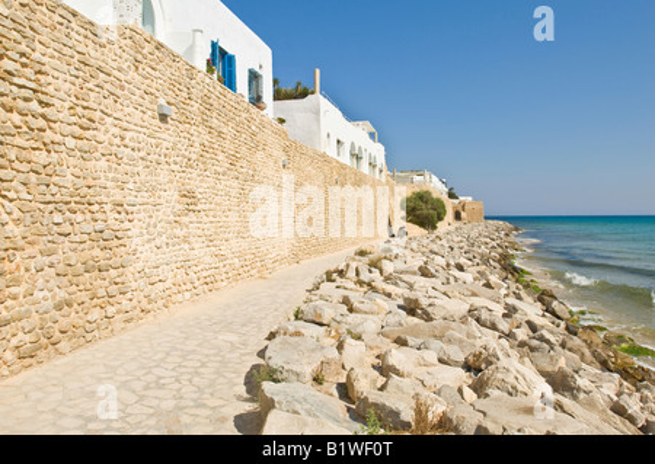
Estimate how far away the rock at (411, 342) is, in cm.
524.4
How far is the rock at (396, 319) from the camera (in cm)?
598.4
